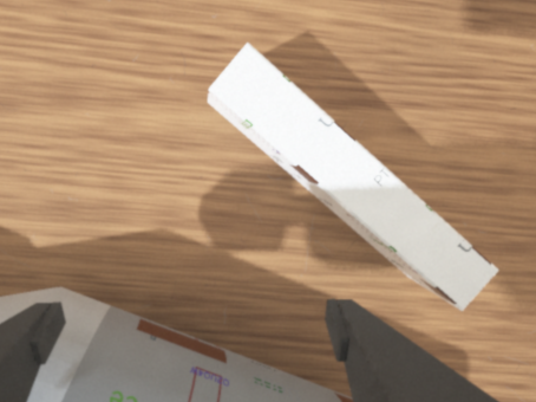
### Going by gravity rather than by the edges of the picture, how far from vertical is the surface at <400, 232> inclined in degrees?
90

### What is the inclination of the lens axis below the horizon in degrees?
79

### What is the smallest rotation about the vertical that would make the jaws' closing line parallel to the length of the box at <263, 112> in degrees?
41

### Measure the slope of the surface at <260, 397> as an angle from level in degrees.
70

